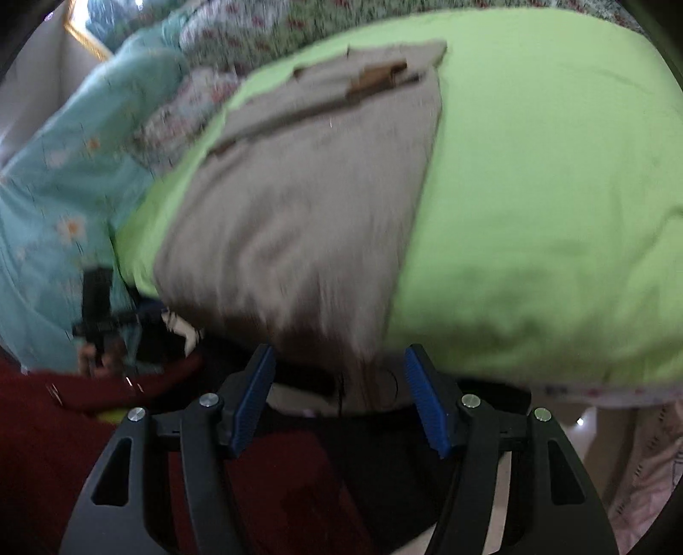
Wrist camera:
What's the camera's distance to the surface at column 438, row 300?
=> 133 millimeters.
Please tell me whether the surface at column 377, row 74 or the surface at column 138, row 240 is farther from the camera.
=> The surface at column 138, row 240.
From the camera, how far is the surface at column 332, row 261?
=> 180 millimeters.
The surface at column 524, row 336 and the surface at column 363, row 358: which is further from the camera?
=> The surface at column 363, row 358.
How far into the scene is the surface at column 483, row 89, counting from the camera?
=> 179 millimeters.
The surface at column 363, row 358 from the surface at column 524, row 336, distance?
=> 95 millimeters.
